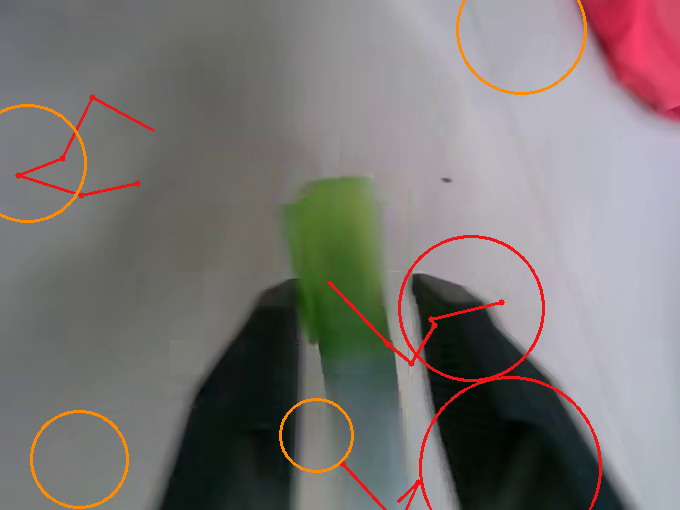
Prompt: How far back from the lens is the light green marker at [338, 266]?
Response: 9.1 centimeters

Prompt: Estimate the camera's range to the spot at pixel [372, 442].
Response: 9.1 centimeters

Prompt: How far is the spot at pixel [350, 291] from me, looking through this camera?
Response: 9.1 centimeters

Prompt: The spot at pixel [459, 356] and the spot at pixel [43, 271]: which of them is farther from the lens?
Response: The spot at pixel [43, 271]

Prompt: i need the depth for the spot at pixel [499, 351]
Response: 6.7 centimeters

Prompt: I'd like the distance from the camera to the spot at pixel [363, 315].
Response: 9.2 centimeters

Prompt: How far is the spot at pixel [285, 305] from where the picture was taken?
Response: 8.1 centimeters

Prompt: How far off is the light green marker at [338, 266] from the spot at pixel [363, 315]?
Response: 1.2 centimeters

